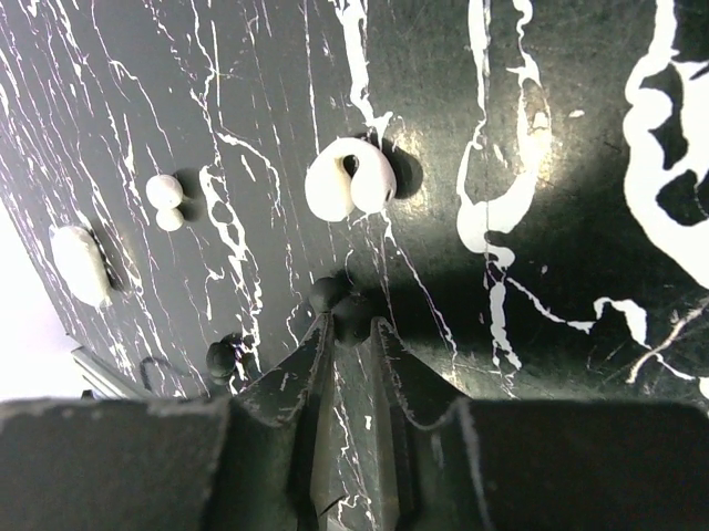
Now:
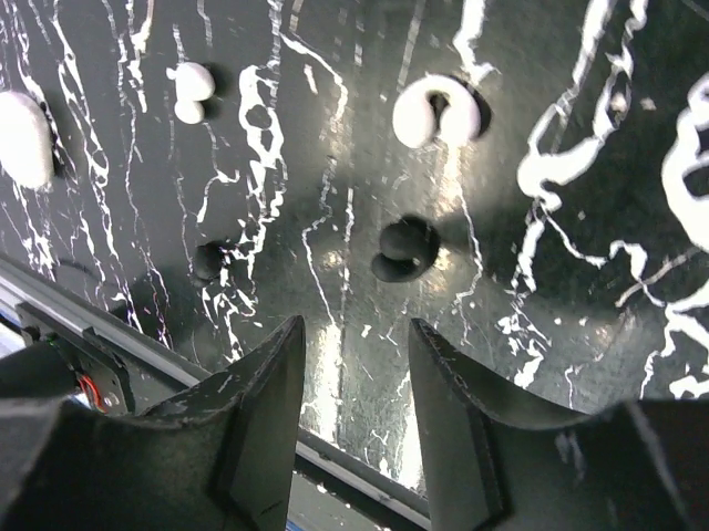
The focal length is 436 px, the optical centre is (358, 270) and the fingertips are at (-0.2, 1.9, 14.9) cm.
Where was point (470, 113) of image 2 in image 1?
[382, 172]
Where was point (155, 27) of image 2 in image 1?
[135, 148]
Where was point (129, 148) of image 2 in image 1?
[148, 259]
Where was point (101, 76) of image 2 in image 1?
[116, 200]
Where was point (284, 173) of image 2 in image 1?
[254, 263]
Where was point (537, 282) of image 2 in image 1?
[521, 358]
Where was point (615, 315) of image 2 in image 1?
[632, 397]
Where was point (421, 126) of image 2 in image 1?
[336, 198]
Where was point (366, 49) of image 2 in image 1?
[279, 126]
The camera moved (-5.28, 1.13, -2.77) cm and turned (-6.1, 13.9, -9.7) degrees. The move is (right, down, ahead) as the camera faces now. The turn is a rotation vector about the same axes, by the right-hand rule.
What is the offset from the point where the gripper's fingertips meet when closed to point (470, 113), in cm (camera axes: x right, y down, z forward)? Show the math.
Same point in image 1: (382, 172)
Lens distortion: small
Corrected for the turn = (382, 172) rotated by (6.1, -13.9, 9.7) degrees = (296, 117)
Shift in x = 296 - 470 = -174 px
Pixels from centre = 296 - 358 = -62 px
Depth = (focal length * move right - pixels from centre * move ahead) / shift = (436 * (-5.28) - (-62) * (-2.77)) / (-174) = (-2302.08 - 171.74) / (-174) = -2473.82 / (-174) = 14.2 cm
Right of the camera = (x - centre x) * depth / focal length = (470 - 358) * 14.2 / 436 = 3.6 cm
Down from the camera = (y - centre y) * depth / focal length = (113 - 270) * 14.2 / 436 = -5.1 cm
From the fingertips = (right, down, depth) - fingertips = (3.6, -5.1, 14.2) - (-0.2, 1.9, 14.9) = (3.8, -7.0, -0.7) cm
If I closed now, would that point be between the fingertips? no
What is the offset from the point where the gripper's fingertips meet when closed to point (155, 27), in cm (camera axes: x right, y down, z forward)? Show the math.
Same point in image 1: (135, 148)
Lens distortion: small
Corrected for the turn = (135, 148) rotated by (6.1, -13.9, 9.7) degrees = (0, 14)
Shift in x = 0 - 155 = -155 px
Pixels from centre = 0 - 358 = -358 px
Depth = (focal length * move right - pixels from centre * move ahead) / shift = (436 * (-5.28) - (-358) * (-2.77)) / (-155) = (-2302.08 - 991.66) / (-155) = -3293.74 / (-155) = 21.2 cm
Right of the camera ≈ -10.0 cm
Down from the camera ≈ -12.0 cm
From the fingertips = (right, down, depth) - fingertips = (-10.0, -12.0, 21.2) - (-0.2, 1.9, 14.9) = (-9.8, -13.9, 6.3) cm
If I closed now, would that point be between the fingertips? no
